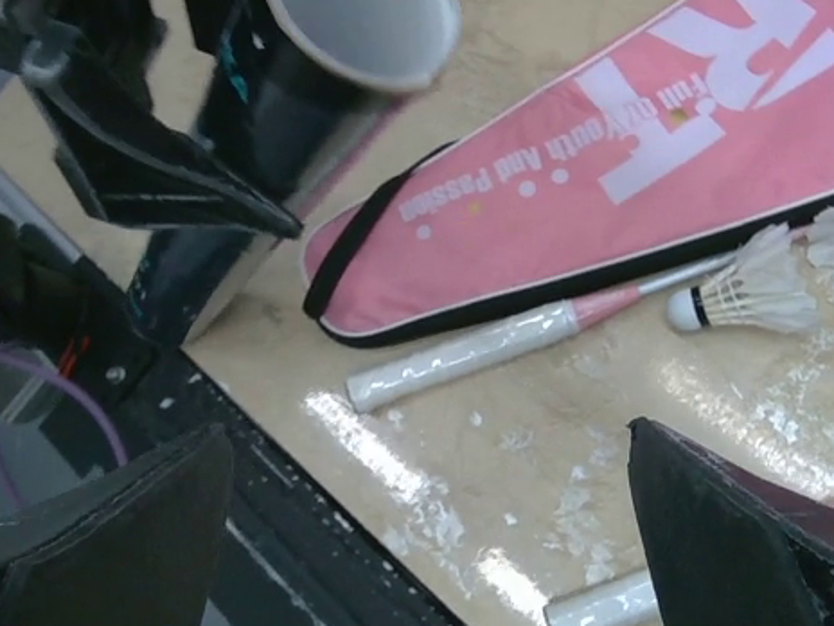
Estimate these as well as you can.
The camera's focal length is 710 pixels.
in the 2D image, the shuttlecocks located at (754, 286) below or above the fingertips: above
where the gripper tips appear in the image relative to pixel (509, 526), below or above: above
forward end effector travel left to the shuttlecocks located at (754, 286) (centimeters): 20.7
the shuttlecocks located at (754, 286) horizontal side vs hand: right
